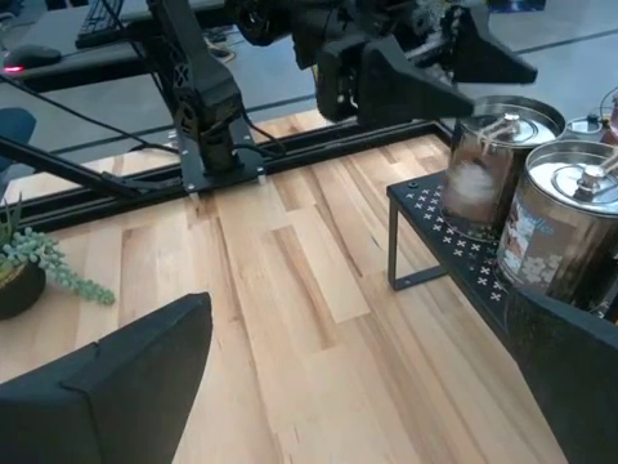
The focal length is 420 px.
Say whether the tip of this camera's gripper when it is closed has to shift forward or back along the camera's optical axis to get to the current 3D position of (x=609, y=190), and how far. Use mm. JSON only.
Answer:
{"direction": "forward", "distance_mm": 124}

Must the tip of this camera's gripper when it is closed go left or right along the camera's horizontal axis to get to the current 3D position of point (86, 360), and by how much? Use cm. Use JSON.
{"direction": "left", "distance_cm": 5.0}

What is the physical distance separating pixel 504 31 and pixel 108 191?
12.296 ft

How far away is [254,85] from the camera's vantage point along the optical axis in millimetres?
3078

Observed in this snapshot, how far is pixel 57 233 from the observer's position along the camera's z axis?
0.620 metres

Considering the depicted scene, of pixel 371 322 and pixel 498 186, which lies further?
pixel 371 322

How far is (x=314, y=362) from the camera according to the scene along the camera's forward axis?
1.377ft

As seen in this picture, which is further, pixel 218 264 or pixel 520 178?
pixel 218 264

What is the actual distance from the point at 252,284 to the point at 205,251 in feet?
0.309

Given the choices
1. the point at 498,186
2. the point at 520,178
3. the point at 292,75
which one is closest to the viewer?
the point at 520,178

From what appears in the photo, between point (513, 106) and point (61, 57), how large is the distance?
109.4 cm

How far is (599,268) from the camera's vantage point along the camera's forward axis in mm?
244

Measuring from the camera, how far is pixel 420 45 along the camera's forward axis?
325 millimetres

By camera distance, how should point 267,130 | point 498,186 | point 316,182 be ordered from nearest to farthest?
point 498,186 < point 316,182 < point 267,130

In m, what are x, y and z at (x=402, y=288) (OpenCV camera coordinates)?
(0.108, 0.064, 0.477)

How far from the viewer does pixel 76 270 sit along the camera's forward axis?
1.829 feet

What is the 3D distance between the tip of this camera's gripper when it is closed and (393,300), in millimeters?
372

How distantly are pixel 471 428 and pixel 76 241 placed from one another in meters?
0.553

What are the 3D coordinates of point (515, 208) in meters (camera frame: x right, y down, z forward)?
(0.133, -0.015, 0.263)

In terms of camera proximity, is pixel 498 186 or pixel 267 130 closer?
pixel 498 186

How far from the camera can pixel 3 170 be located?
1.581m

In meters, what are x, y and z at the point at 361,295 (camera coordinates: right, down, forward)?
(0.060, 0.073, 0.477)

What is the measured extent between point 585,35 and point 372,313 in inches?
148.34

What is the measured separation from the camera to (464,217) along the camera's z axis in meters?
0.327

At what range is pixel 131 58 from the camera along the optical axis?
1031 mm

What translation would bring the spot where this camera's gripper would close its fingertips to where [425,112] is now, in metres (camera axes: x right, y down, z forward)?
(0.065, -0.100, 0.172)

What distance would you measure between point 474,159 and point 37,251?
487 millimetres
